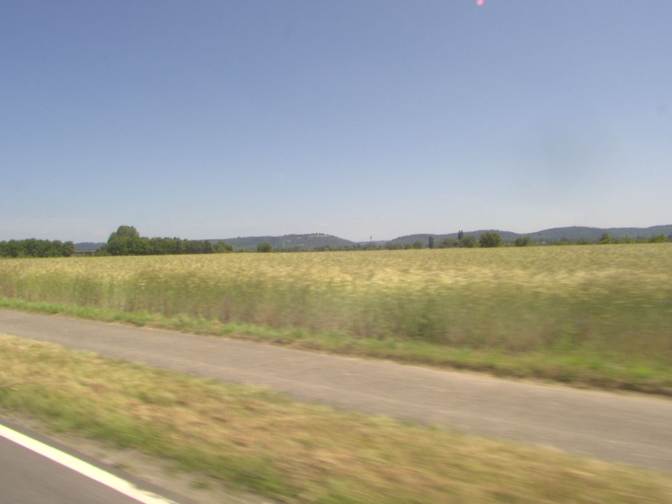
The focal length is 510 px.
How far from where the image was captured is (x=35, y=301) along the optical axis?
1710 centimetres

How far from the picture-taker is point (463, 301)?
32.4ft

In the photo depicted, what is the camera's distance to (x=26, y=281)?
20895 millimetres

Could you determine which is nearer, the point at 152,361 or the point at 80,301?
the point at 152,361

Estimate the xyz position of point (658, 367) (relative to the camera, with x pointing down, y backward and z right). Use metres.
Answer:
(1.44, -6.65, 4.18)

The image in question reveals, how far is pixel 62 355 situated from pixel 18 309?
10510mm

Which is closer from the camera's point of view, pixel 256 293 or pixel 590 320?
pixel 590 320

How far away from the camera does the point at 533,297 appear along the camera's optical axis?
30.0 feet

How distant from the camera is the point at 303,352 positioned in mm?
8843

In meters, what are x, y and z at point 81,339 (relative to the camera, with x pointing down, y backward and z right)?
(1.65, -10.02, -4.97)

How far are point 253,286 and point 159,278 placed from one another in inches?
149

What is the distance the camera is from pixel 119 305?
16613 millimetres

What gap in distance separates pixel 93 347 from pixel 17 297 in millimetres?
13097

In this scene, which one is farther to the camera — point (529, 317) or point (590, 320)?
point (529, 317)

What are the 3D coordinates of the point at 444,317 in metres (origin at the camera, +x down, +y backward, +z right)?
(1.19, -9.69, 2.04)

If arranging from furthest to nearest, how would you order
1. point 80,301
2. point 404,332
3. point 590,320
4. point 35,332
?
1. point 80,301
2. point 35,332
3. point 404,332
4. point 590,320

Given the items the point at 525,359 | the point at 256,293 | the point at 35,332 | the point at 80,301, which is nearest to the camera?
the point at 525,359

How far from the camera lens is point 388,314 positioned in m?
10.7

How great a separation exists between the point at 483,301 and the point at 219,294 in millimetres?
7369

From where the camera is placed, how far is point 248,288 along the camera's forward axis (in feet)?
44.6

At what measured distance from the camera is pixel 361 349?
8.58 meters

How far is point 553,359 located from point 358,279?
6061 millimetres

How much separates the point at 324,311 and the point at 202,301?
13.5 feet
